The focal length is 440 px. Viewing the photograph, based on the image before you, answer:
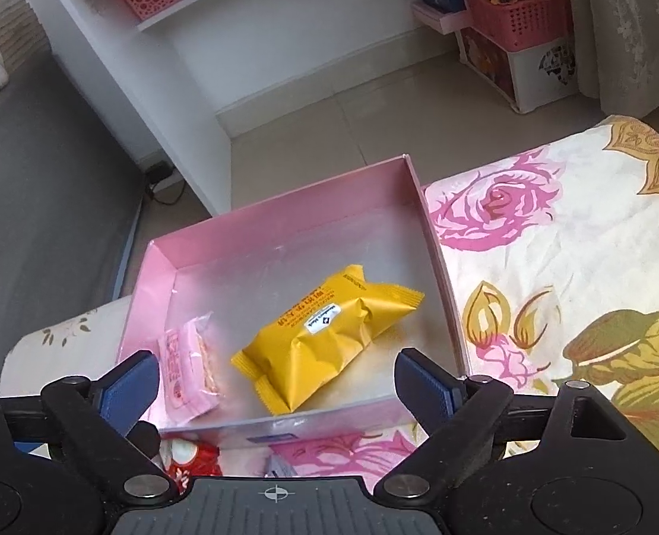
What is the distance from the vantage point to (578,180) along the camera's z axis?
318 millimetres

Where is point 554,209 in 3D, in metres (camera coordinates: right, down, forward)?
(0.175, -0.042, 0.310)

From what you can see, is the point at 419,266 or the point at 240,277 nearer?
the point at 419,266

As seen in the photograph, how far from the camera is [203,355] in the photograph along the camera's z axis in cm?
31.6

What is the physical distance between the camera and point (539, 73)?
78.4 cm

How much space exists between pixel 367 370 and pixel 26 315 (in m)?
0.589

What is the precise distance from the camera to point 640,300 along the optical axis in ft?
0.786

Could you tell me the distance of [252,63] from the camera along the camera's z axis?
3.456 feet

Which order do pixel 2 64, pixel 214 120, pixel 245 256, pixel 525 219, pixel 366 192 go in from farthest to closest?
pixel 214 120 → pixel 2 64 → pixel 245 256 → pixel 366 192 → pixel 525 219

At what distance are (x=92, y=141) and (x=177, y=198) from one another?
0.267m

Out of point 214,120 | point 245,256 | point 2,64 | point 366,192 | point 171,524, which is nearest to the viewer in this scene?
point 171,524

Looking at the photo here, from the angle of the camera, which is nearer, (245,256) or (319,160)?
(245,256)

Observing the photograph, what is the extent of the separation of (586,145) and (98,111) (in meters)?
1.093

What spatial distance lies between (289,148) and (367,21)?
1.312ft

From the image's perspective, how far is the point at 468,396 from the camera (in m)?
0.099

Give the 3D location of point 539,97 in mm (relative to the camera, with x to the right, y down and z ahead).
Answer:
(460, -355, 826)

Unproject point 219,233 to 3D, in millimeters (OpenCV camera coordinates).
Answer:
(-97, -31, 386)

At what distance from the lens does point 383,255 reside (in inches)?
13.37

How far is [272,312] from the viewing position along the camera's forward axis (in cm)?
34.3

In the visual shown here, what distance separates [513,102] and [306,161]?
19.59 inches

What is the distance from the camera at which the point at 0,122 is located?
0.606m

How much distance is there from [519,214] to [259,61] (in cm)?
94.3

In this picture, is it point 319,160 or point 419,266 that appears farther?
point 319,160
